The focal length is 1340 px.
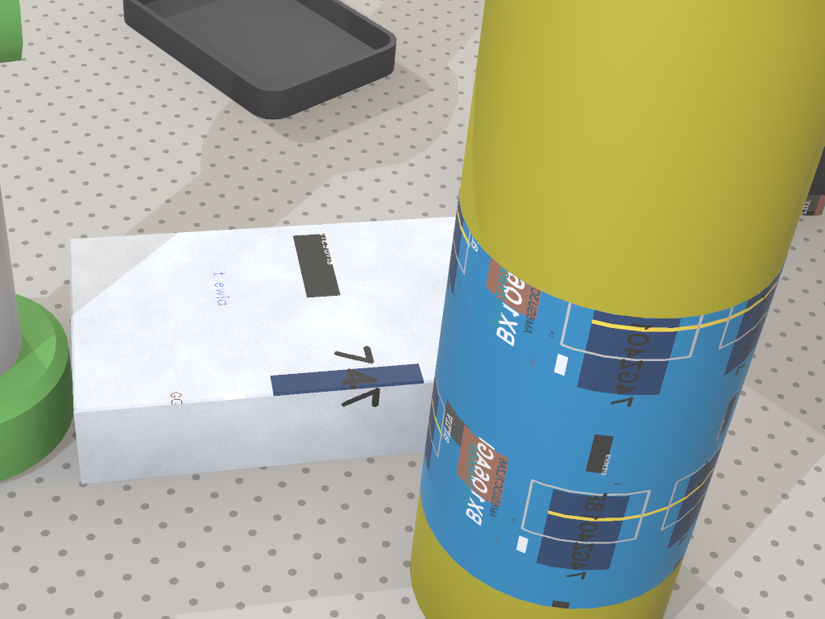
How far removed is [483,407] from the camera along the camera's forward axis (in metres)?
0.365

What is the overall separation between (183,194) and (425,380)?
18.7cm

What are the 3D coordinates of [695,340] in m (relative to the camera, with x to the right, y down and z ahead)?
(0.070, 0.008, 0.332)

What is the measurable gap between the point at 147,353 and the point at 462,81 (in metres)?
0.290

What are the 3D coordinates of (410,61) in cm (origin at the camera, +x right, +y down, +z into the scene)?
(-0.1, -13.1, 71.0)

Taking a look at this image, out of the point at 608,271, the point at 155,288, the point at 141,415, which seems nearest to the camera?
the point at 608,271

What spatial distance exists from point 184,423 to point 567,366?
6.76 inches

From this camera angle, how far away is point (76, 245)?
1.681 ft

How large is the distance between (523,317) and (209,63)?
14.88 inches

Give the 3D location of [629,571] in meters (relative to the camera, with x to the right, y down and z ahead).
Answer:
(0.064, 0.077, 0.392)

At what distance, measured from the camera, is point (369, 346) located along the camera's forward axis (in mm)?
483

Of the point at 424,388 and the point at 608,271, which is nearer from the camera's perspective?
the point at 608,271

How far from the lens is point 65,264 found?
0.561 m

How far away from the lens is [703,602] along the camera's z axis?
455 millimetres

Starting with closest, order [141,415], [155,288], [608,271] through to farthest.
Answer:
[608,271] → [141,415] → [155,288]

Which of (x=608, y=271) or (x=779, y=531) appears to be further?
(x=779, y=531)

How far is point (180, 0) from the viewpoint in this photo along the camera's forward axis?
0.733 m

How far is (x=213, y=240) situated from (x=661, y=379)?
0.235m

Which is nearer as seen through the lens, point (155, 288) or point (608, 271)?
point (608, 271)

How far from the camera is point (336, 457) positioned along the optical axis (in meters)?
0.488

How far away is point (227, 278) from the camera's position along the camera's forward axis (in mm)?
505

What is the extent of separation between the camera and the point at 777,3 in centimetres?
27.5

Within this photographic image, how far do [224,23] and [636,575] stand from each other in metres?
0.430
